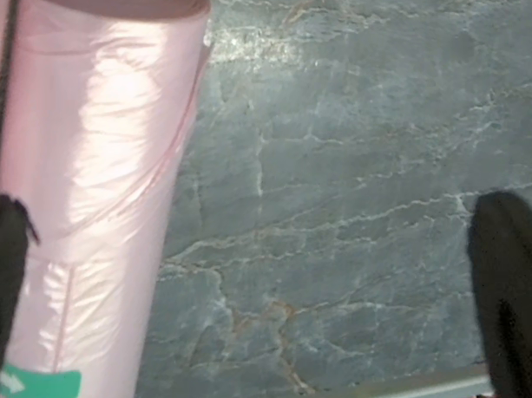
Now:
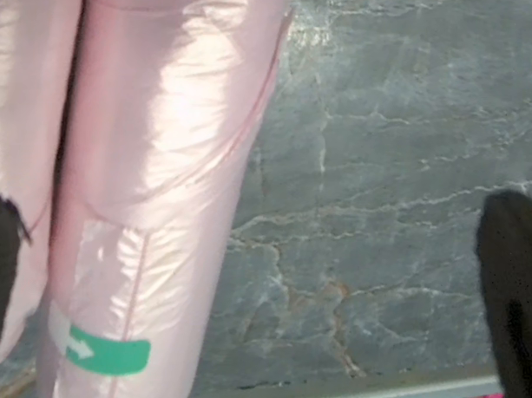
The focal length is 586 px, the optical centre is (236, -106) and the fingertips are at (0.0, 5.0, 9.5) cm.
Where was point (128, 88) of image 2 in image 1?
[48, 128]
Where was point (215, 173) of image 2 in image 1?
[138, 205]
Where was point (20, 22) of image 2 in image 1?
out of view
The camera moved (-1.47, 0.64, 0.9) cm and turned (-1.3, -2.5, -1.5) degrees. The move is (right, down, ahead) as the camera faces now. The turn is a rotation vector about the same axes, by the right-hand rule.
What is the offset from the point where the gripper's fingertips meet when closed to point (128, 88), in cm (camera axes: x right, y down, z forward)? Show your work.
In image 1: (48, 128)
Lens distortion: small
With the camera's turn undone = (48, 128) rotated by (1.3, 2.5, 1.5) degrees = (72, 105)
Parallax in x = 72 − 128 = -56 px
Pixels from centre = 72 − 236 = -164 px
Depth = (focal length × move right − pixels from centre × move ahead) ÷ parallax = (586 × (-1.47) − (-164) × 0.9) ÷ (-56) = (-861.42 − (-147.6)) ÷ (-56) = -713.82 ÷ (-56) = 12.7 cm
Right of the camera ≈ -2.3 cm
Down from the camera ≈ 3.9 cm
From the fingertips = (right, down, depth) − fingertips = (-2.3, 3.9, 12.7) − (0.0, 5.0, 9.5) = (-2.3, -1.1, 3.2) cm
Would closing now pinch that exact spot? no
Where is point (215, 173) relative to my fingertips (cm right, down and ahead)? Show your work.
In image 1: (138, 205)
Lens distortion: small
With the camera's turn undone = (138, 205) rotated by (1.3, 2.5, 1.5) degrees = (157, 184)
Parallax in x = 157 − 215 = -58 px
Pixels from centre = 157 − 236 = -79 px
Depth = (focal length × move right − pixels from centre × move ahead) ÷ parallax = (586 × (-1.47) − (-79) × 0.9) ÷ (-58) = (-861.42 − (-71.1)) ÷ (-58) = -790.32 ÷ (-58) = 13.6 cm
Right of the camera ≈ -0.5 cm
Down from the camera ≈ 6.1 cm
From the fingertips = (right, down, depth) − fingertips = (-0.5, 6.1, 13.6) − (0.0, 5.0, 9.5) = (-0.5, 1.1, 4.1) cm
Would closing now pinch that exact spot? no
